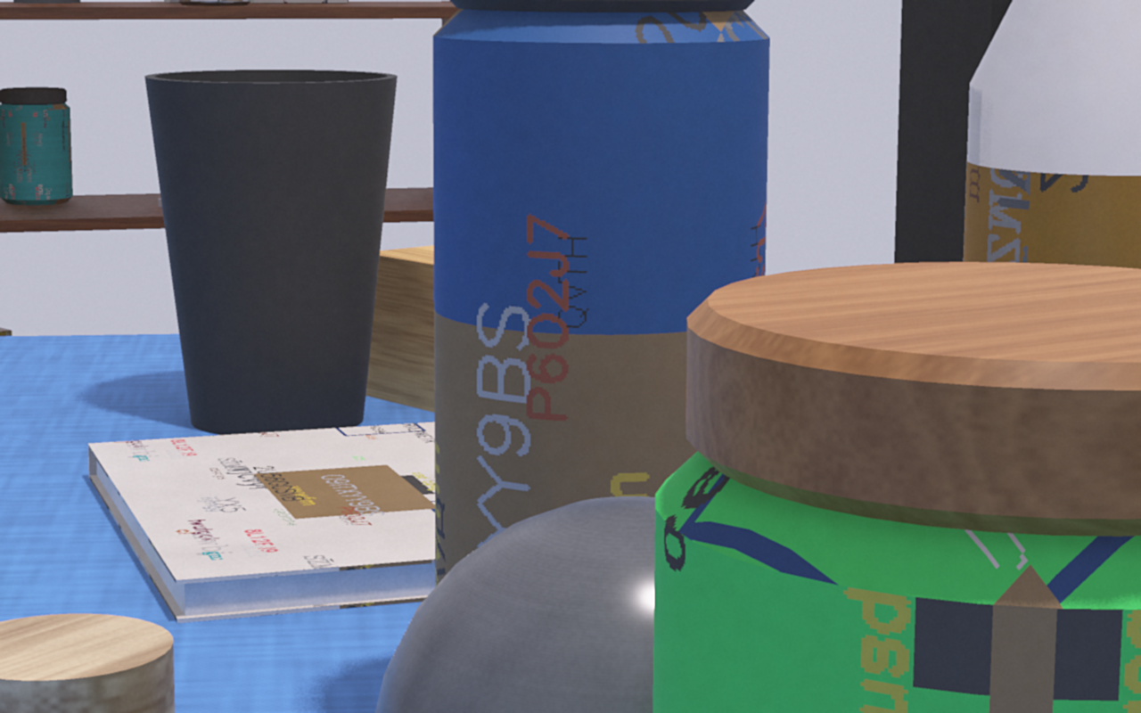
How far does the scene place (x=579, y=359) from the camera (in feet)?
1.331

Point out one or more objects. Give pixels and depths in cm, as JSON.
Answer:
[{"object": "cup", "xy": [274, 239], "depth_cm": 69.3}]

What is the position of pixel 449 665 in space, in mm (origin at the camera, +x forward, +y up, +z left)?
(304, -40, 16)

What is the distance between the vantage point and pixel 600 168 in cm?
40.0

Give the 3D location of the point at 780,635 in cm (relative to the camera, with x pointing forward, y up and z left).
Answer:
(20.6, -2.5, -1.9)

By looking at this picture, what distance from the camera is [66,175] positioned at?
2445 mm

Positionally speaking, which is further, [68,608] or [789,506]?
[68,608]

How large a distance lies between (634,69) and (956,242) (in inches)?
136.83

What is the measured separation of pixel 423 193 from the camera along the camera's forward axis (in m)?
2.566

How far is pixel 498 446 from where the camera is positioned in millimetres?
414

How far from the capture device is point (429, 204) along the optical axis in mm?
2460

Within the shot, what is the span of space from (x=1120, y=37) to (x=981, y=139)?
0.122 ft

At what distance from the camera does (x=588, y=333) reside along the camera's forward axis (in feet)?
1.329

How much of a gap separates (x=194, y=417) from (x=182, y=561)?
197 mm

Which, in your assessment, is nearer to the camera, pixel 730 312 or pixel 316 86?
pixel 730 312

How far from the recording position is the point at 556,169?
0.401m

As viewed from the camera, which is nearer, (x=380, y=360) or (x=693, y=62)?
(x=693, y=62)
